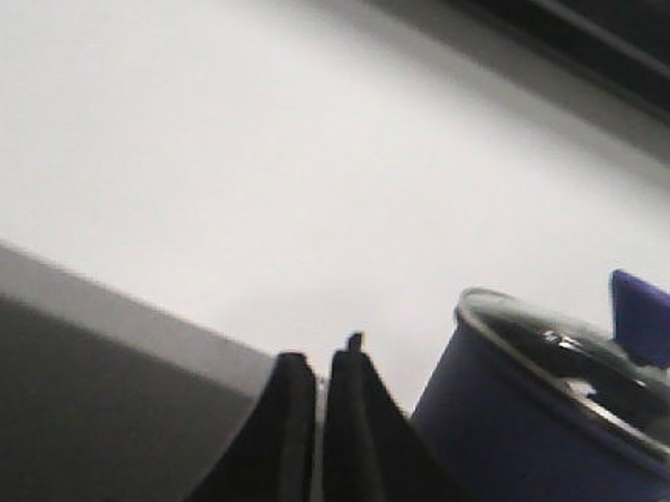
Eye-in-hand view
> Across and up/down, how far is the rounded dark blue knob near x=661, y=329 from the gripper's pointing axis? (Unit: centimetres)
right by 15.1 cm, then down by 10.4 cm
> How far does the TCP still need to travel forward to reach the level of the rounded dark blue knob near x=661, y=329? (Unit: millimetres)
195 mm
